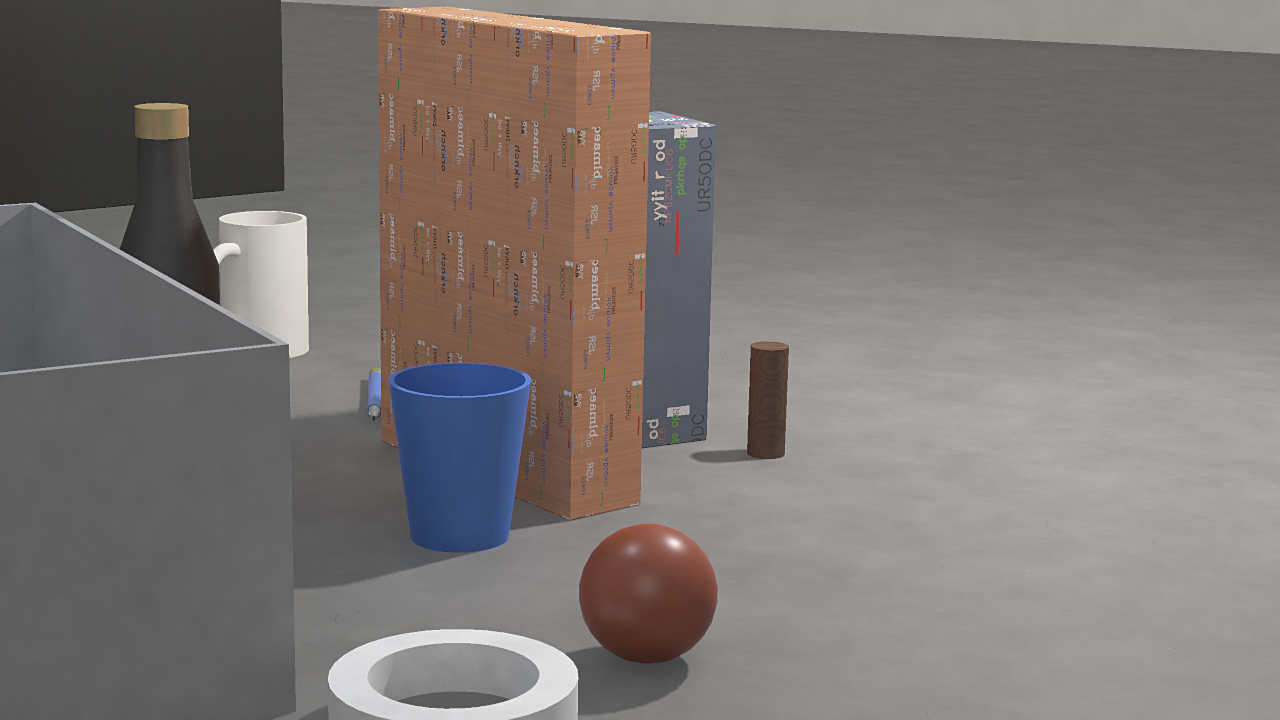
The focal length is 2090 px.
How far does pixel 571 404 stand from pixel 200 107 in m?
0.673

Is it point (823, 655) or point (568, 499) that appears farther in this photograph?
point (568, 499)

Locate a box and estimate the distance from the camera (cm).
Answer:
[521,230], 121.4 cm

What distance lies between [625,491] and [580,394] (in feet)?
0.241

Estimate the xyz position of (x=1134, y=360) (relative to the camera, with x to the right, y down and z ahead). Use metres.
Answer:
(0.386, 0.000, 1.634)

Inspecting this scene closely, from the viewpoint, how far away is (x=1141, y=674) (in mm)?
1006

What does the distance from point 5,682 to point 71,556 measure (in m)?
0.058

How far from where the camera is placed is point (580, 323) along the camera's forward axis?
1.191 metres

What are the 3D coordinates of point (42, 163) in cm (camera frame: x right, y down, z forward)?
(-47.4, -15.6, 166.2)

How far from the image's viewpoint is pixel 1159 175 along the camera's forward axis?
259.1 centimetres

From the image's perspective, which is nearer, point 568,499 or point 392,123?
point 568,499

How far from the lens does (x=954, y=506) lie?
125.9 cm

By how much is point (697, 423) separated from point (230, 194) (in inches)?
22.76

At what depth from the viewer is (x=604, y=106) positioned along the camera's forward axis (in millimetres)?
1171

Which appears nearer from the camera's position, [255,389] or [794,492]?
[255,389]

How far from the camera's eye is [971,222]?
2231 millimetres

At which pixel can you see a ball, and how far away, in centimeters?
(648, 593), 97.1 centimeters

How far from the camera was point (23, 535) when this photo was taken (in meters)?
0.859

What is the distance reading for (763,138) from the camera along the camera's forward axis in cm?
284.5
